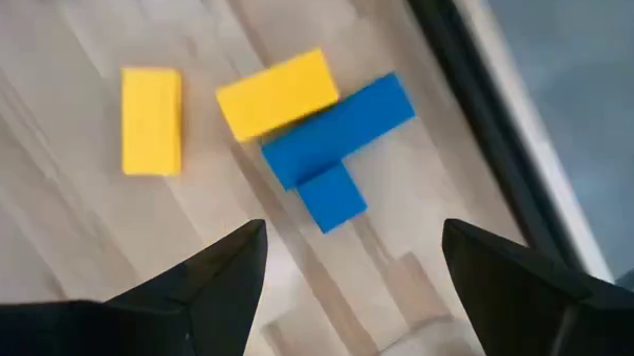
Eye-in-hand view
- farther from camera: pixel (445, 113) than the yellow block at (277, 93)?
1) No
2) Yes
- 2
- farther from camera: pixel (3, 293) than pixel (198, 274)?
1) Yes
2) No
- 1
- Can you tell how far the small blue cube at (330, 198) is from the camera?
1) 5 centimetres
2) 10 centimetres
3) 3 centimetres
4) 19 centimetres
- 4
